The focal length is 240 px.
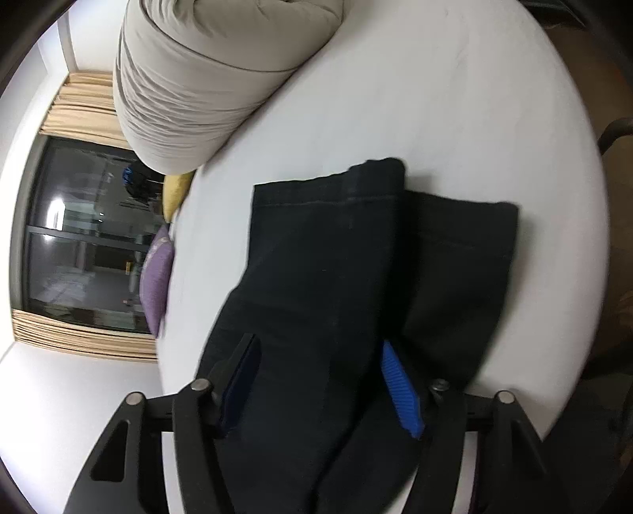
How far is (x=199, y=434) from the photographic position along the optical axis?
0.05 metres

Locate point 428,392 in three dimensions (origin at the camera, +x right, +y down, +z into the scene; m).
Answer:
(0.038, 0.042, 0.071)

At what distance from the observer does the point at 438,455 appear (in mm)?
45

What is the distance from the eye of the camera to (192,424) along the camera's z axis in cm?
5.6

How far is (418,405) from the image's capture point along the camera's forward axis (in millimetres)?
66

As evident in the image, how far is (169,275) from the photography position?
760 mm

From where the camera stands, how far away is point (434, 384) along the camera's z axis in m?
0.07

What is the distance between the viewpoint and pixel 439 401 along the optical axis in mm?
66

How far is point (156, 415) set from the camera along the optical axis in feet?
0.20

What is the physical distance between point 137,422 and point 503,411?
118 millimetres

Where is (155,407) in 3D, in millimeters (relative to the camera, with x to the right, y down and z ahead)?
(-58, 49, 64)

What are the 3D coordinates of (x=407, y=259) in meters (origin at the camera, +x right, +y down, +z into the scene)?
(0.039, -0.005, 0.102)

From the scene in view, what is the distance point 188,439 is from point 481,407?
95 millimetres

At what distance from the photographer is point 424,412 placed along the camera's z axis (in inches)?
2.53
